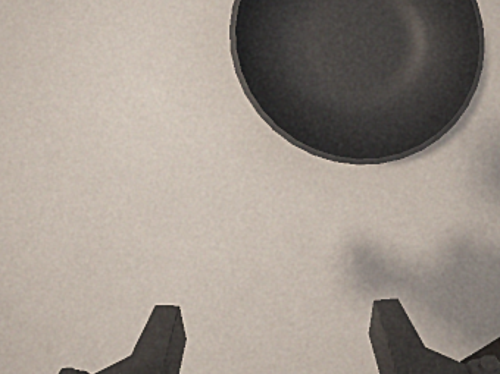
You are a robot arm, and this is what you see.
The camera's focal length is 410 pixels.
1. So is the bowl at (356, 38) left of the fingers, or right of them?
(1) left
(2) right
2
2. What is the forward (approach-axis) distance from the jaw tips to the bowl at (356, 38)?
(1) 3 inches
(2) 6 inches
2
